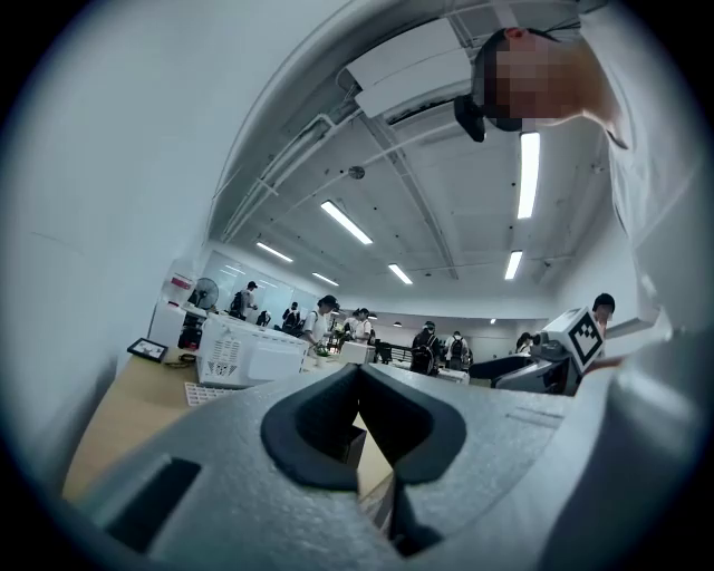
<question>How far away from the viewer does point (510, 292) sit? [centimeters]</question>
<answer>Approx. 443.5 cm.</answer>
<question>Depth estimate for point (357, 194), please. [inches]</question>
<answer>Approx. 125.6 in.</answer>
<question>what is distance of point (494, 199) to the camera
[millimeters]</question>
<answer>Approx. 2231 mm.</answer>
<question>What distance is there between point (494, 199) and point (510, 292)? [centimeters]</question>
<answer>Approx. 389.1 cm.</answer>
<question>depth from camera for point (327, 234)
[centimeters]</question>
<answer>Approx. 494.2 cm.</answer>
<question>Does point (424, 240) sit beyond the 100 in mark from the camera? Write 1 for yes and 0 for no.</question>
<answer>1</answer>
